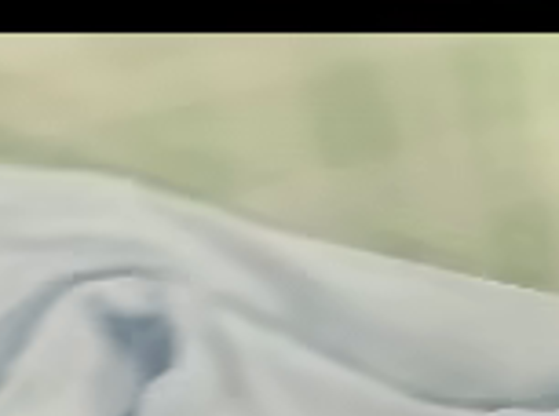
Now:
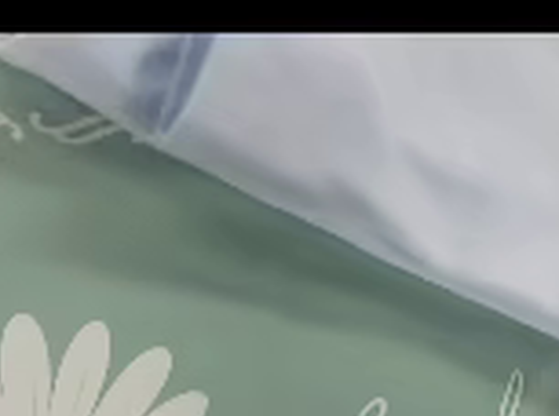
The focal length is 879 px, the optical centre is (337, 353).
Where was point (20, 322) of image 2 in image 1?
out of view
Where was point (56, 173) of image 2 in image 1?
out of view
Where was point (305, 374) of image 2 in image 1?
out of view
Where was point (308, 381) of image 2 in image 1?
out of view
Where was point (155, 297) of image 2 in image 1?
out of view
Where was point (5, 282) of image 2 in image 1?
out of view
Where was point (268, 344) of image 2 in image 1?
out of view
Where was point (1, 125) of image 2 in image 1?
out of view
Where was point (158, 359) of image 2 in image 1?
out of view
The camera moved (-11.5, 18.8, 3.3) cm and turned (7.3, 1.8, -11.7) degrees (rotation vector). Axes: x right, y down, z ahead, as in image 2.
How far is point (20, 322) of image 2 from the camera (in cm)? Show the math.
In image 1: out of view, so can't triangulate
Depth by eye ≈ 25.2 cm
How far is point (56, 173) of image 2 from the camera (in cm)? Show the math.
In image 1: out of view, so can't triangulate
Depth by eye ≈ 25.3 cm
